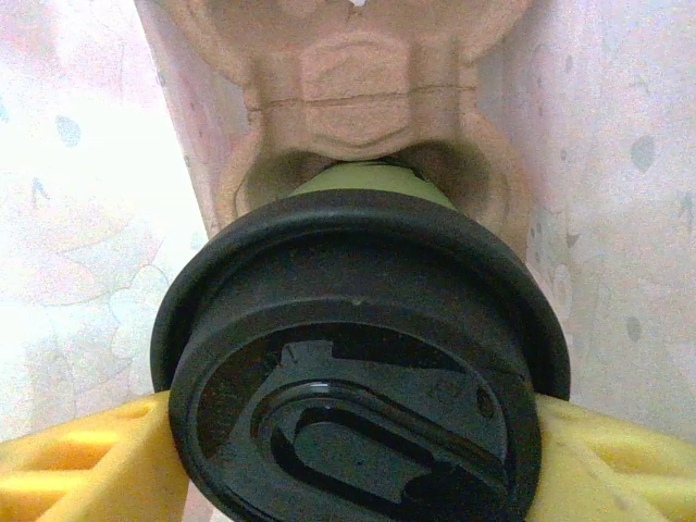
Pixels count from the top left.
Relative to the camera, the brown pulp cup carrier near <359, 76> sits at a depth of 12.8 centimeters.
The black lid near <359, 370> and the surface at <396, 48> sit about 9.7 centimeters from each other.
Given the surface at <396, 48> and the surface at <451, 317>, the farther one from the lens is the surface at <396, 48>.
Seen from the camera, the black lid near <359, 370> lies at a depth of 7.1 centimeters.
The distance between the lens and the surface at <527, 140> is 16.5 centimeters.
In this image, the depth of the surface at <594, 126> is roughly 15.9 centimeters.
